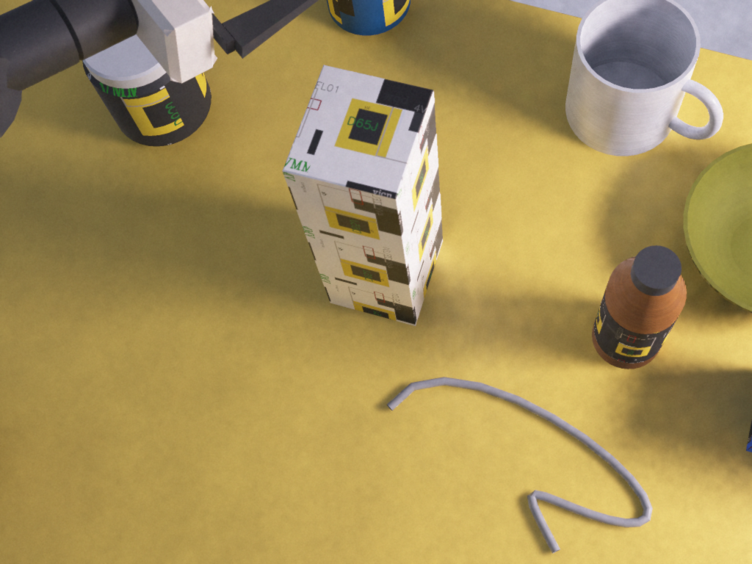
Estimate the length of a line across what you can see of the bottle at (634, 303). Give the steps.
Actual size: about 5.0 cm
Endpoints: (605, 289), (673, 323)
Apparent size = sqrt((673 - 605)^2 + (323 - 289)^2) = 76 px
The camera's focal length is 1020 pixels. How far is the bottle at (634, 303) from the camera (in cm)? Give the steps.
Depth = focal length * actual size / apparent size = 1020 * 5.0 / 76 = 67.1 cm
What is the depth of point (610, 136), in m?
0.81
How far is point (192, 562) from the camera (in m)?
0.75
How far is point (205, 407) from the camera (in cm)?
78.9
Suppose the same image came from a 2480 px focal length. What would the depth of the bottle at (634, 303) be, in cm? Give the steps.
Depth = focal length * actual size / apparent size = 2480 * 5.0 / 76 = 163.2 cm
